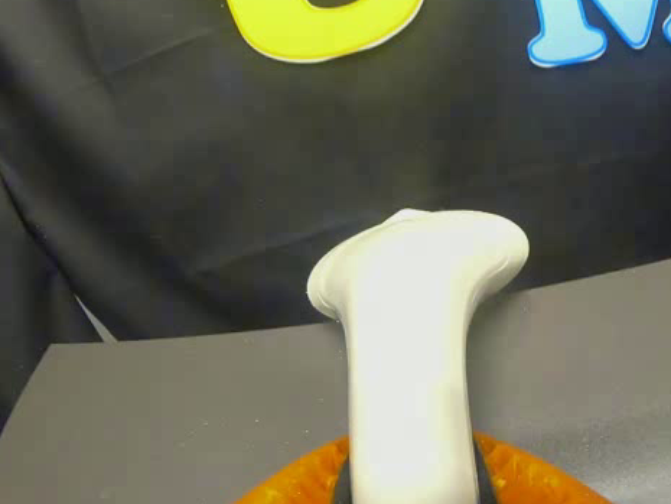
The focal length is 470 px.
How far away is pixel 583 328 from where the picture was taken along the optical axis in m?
0.202

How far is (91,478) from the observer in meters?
0.210

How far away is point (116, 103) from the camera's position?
598 mm

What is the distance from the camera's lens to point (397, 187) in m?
0.672

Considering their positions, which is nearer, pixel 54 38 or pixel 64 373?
pixel 64 373

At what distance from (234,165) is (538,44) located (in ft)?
1.520

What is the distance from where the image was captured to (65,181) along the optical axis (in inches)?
25.29

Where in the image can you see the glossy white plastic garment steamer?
[416,380]

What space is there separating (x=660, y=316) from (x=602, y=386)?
55 mm

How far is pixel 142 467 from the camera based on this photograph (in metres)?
0.210

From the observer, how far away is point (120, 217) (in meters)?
0.682

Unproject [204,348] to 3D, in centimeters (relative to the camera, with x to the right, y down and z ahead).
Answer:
(-8.1, 6.7, 27.6)

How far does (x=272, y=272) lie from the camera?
0.743m

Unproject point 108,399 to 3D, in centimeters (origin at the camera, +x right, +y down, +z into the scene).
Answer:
(-14.7, 10.5, 26.2)

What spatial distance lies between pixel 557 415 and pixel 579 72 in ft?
1.856

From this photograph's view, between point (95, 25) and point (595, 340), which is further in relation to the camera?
point (95, 25)

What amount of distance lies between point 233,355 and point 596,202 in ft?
1.978

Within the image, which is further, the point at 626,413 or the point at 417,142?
the point at 417,142
